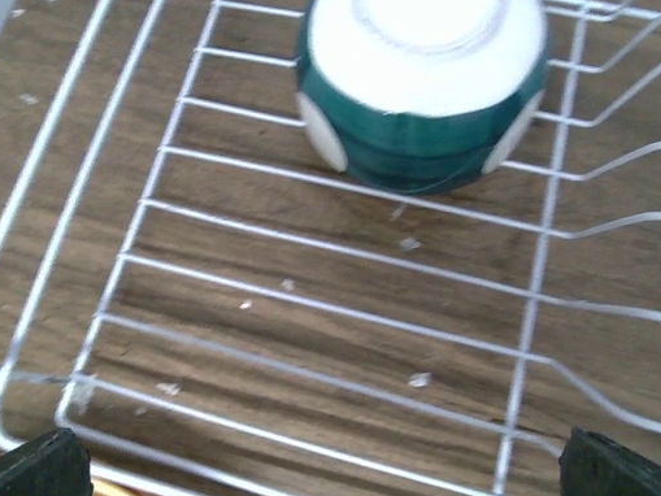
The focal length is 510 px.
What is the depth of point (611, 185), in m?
0.26
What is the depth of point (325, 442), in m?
0.23
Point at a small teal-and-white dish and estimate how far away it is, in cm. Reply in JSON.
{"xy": [421, 61], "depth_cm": 18.9}
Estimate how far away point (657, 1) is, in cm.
28.6
